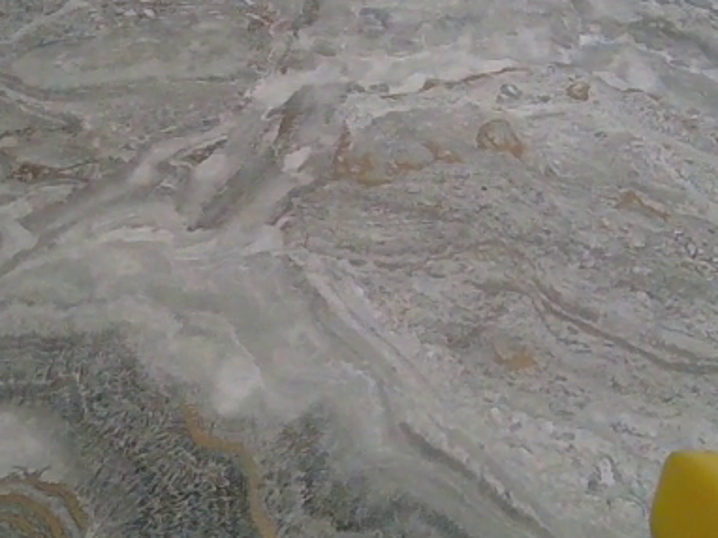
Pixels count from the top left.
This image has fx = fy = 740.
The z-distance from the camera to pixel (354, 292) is 0.193 meters.
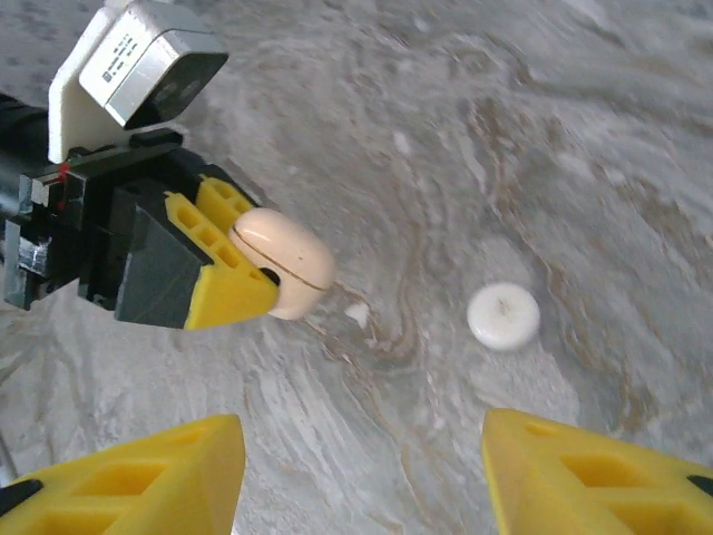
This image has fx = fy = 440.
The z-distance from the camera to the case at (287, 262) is 0.196 meters.
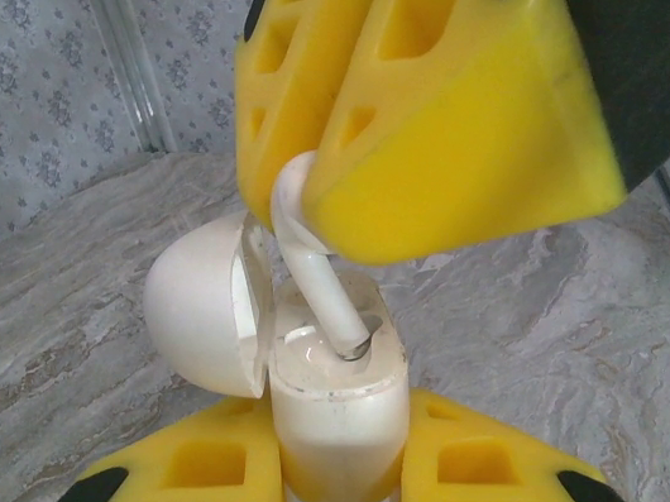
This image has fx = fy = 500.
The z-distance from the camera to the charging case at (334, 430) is 0.064 meters.
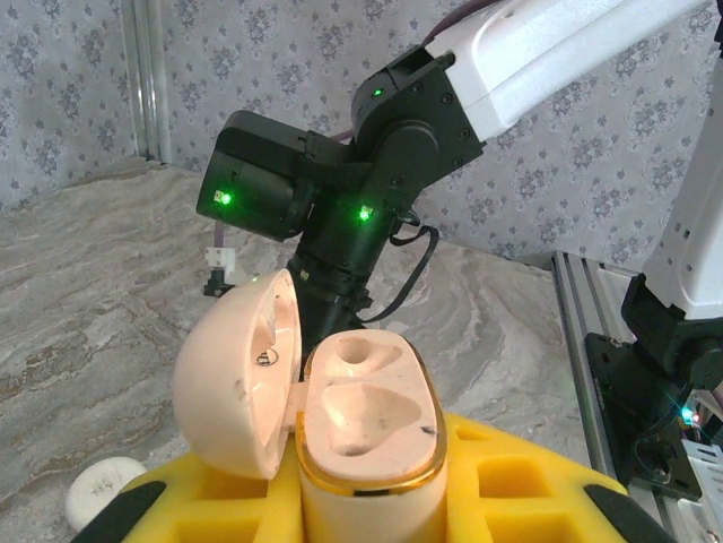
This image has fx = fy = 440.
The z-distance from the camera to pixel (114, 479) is 0.292 meters.
